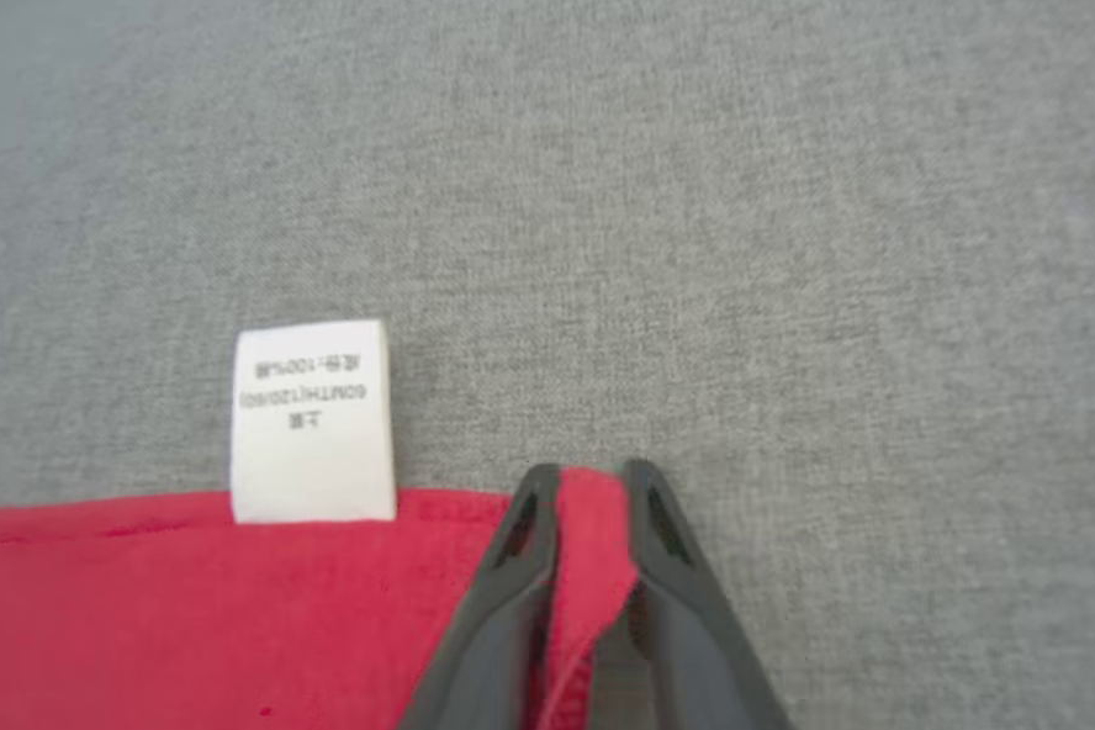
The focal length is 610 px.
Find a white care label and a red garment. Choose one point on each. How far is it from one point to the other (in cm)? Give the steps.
White care label: at (313, 422), depth ≈ 9.9 cm
Red garment: at (100, 681), depth ≈ 9.8 cm
Gap in the image plane ≈ 5.6 cm
Depth gap = 9.9 - 9.8 = 0.1 cm
Distance = √(gap in the image plane² + depth gap²) = √(5.6² + 0.1²) = 5.6 cm
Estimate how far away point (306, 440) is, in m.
0.10
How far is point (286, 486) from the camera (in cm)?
10.1
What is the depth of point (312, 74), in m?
0.14
